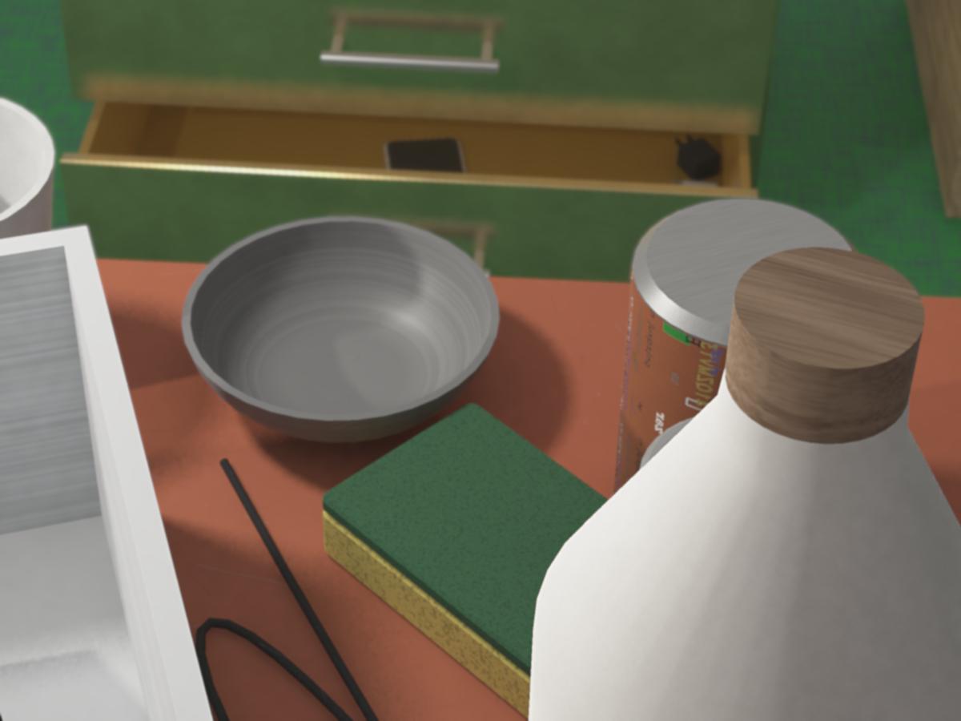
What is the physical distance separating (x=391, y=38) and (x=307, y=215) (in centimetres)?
16.5

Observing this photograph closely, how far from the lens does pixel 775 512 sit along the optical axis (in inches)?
13.57

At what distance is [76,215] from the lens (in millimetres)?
1800

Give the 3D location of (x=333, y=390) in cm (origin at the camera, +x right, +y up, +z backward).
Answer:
(-5.3, -1.1, -77.8)

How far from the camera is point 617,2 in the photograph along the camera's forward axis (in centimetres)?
170.0

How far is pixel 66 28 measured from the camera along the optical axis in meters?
1.749

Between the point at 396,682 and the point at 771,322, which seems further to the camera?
the point at 396,682

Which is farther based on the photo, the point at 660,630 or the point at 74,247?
the point at 74,247

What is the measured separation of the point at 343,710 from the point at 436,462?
9.5cm

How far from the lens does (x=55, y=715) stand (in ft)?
2.176

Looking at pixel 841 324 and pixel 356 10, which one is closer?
pixel 841 324

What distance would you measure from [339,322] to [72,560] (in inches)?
5.88

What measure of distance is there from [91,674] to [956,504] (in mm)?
301

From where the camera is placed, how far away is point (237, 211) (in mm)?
1786

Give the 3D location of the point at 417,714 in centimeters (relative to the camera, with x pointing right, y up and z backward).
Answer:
(-2.0, -11.1, -67.1)

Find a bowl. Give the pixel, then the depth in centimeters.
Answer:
(340, 327), 80.5 centimeters

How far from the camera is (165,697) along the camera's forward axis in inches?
21.66

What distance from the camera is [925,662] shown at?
356 millimetres
